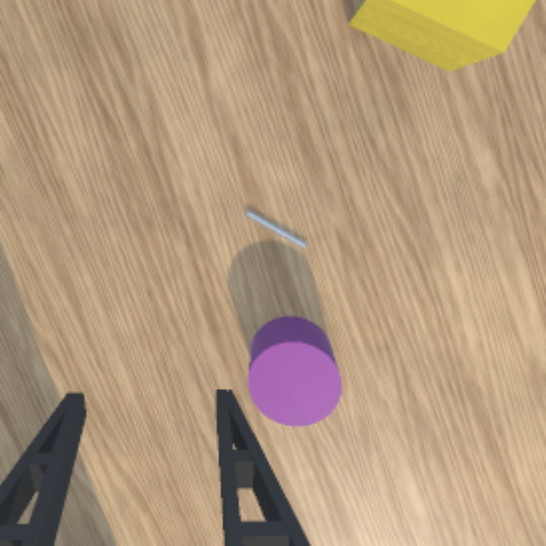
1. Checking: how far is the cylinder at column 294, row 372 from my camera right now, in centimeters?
The cylinder at column 294, row 372 sits about 22.9 cm away.
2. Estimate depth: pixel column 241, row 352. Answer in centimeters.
I'd say 26.1 cm.
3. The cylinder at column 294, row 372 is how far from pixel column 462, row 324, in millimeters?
Somewhere around 91 mm.
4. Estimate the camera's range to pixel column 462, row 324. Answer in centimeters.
Close to 25.7 cm.
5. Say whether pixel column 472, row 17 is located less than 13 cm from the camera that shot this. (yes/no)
no
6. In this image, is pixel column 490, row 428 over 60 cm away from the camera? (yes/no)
no
